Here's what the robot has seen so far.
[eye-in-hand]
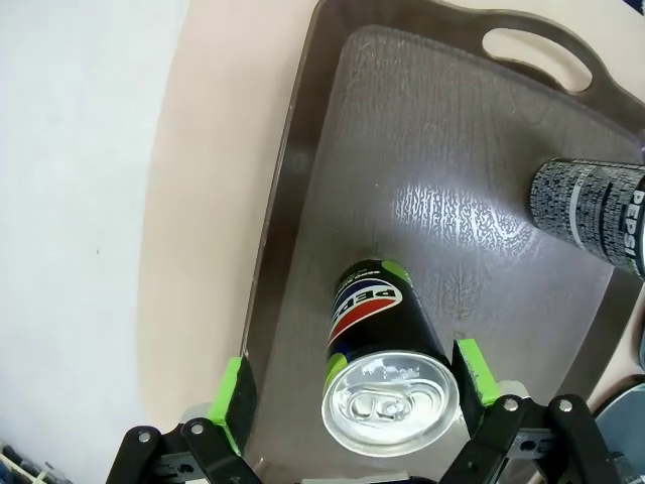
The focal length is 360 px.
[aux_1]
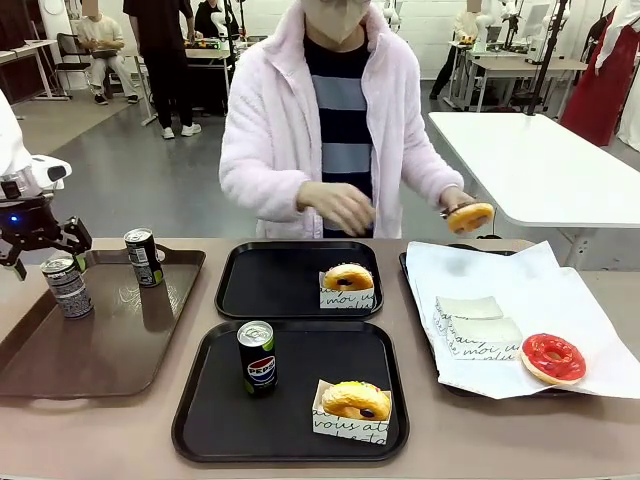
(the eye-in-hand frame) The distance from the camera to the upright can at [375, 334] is 5.2 inches.
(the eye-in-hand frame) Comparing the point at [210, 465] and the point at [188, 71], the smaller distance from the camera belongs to the point at [210, 465].
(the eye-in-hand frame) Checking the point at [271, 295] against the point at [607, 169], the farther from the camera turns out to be the point at [271, 295].
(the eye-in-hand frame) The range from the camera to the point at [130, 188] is 8.9 inches.
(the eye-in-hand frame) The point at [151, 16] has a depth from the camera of 7.4 inches.
